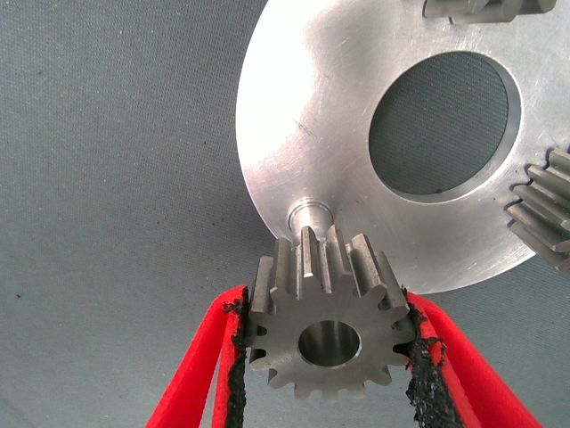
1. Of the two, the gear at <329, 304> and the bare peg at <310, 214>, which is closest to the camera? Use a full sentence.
Comparing how far the gear at <329, 304> and the bare peg at <310, 214> are from the camera, the nearer is the gear.
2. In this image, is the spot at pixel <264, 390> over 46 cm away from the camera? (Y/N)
N.
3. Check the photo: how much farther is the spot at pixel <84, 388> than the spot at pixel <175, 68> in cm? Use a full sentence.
With the spot at pixel <175, 68> set to zero depth, the spot at pixel <84, 388> sits at 7.4 cm.
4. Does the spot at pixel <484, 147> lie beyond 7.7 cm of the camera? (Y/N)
Y.
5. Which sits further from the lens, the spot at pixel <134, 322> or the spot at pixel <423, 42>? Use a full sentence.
Between the spot at pixel <134, 322> and the spot at pixel <423, 42>, the one that lies farther from the camera is the spot at pixel <134, 322>.
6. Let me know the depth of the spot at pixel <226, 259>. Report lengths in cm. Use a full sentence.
The photo places the spot at pixel <226, 259> at a depth of 14.6 cm.
